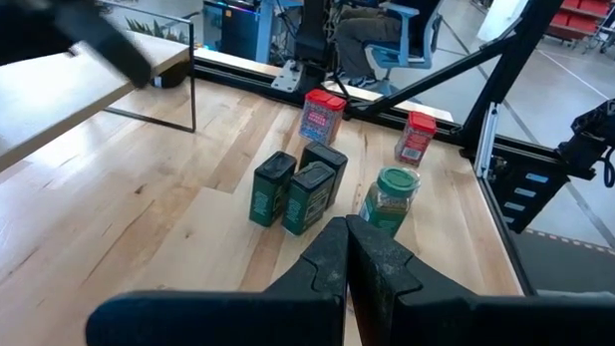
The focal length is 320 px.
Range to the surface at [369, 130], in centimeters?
69.0 cm
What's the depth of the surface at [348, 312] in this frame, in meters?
0.348 m
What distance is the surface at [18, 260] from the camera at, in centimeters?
32.6 cm
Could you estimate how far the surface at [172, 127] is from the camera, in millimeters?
563 mm
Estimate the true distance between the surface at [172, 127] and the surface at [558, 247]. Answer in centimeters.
177.2 cm
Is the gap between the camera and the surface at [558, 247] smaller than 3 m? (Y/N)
Y
